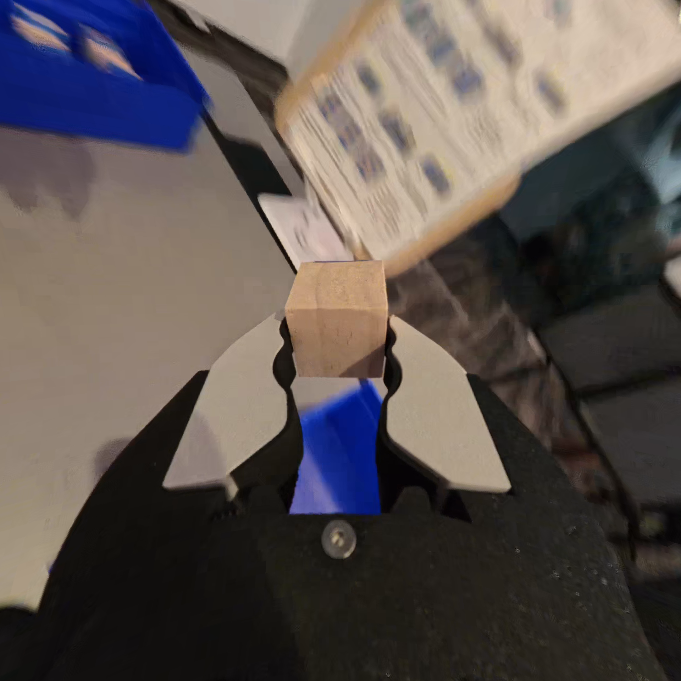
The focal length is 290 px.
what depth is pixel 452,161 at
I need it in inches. 14.4 inches
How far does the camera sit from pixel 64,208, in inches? 13.1 inches
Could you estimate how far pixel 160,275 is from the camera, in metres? 0.363 metres
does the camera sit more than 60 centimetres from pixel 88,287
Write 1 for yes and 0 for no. 0
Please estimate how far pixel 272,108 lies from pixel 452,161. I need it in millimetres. 2727 millimetres
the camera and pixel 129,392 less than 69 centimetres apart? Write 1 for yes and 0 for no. 1
